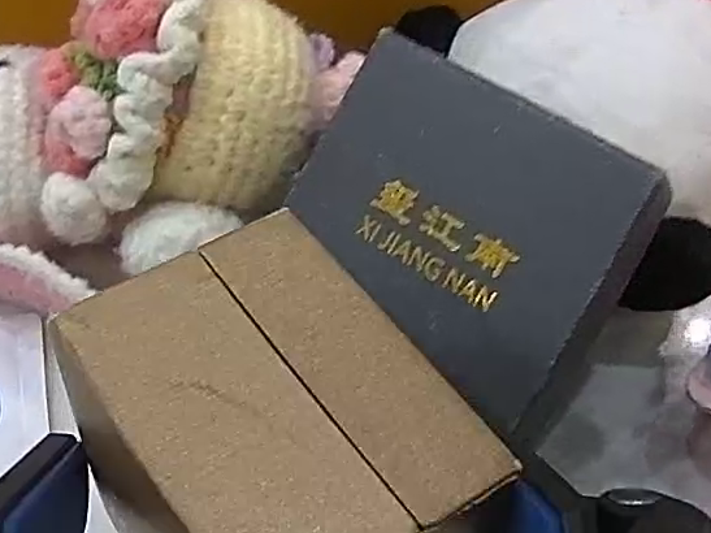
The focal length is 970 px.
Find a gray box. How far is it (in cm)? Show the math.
Pixel: (477, 241)
Opposite edges: (307, 162), (605, 324)
Apparent size = √((605 − 307)² + (324 − 162)²) = 339 px
True size ≈ 7.5 cm
Depth = focal length × true size / apparent size = 970 × 7.5 / 339 = 21.5 cm
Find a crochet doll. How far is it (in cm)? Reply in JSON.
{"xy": [87, 124], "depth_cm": 21.1}
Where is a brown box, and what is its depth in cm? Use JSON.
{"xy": [281, 434], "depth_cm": 12.6}
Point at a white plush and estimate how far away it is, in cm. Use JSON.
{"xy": [618, 72], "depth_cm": 22.9}
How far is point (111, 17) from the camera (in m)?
0.207
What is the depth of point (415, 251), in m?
0.206
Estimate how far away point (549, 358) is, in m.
0.192
